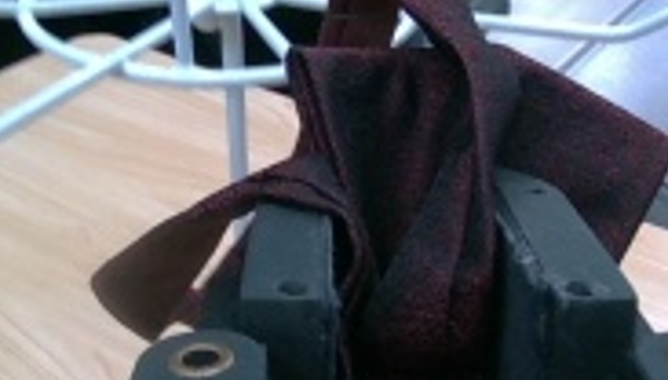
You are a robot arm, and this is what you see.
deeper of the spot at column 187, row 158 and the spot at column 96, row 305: The spot at column 187, row 158.
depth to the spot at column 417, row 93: 9.6 cm.
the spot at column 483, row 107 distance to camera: 9.3 cm.
